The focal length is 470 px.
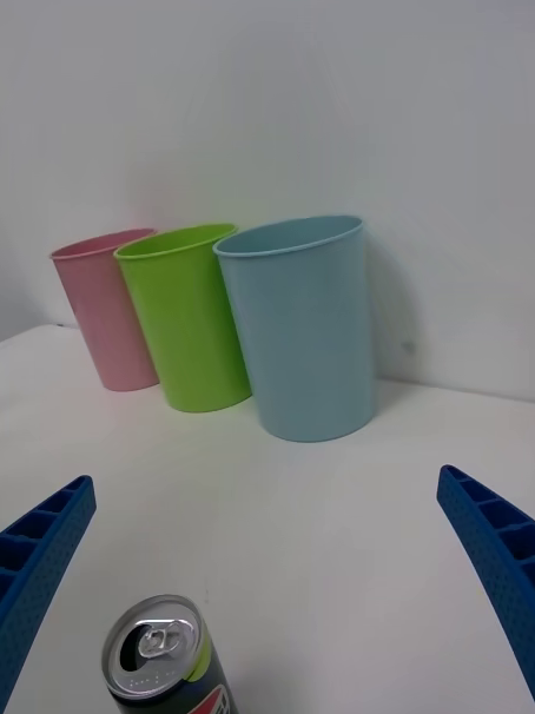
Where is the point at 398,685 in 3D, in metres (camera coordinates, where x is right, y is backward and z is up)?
(0.080, -0.282, -0.201)

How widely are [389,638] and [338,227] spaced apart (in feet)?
1.342

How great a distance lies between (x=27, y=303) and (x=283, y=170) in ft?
2.797

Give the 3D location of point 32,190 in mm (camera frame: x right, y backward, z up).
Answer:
(-470, -911, 334)

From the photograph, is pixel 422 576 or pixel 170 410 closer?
pixel 422 576

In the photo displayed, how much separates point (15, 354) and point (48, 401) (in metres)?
0.314

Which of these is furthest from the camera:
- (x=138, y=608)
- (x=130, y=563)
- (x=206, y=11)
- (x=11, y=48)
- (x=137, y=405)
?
(x=11, y=48)

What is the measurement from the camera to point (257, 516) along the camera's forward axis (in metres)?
0.433

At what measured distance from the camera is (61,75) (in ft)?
2.377

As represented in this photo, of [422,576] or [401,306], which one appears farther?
[401,306]

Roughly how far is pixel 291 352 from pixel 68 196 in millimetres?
616

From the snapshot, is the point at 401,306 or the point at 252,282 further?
the point at 401,306

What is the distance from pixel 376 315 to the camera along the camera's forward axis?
23.11 inches

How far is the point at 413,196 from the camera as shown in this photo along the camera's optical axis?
19.63 inches

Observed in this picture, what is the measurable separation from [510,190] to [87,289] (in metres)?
0.537

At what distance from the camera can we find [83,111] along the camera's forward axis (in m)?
0.732

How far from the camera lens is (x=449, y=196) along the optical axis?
47.7 cm

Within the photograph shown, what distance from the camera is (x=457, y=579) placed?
33.9 cm

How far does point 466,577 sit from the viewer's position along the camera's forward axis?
1.110ft

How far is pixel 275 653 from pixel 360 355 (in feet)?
0.960

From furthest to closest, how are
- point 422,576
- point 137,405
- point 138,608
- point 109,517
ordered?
point 137,405
point 109,517
point 422,576
point 138,608

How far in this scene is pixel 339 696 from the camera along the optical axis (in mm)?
282

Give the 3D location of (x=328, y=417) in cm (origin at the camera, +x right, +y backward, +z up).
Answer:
(6.6, -50.9, -6.6)
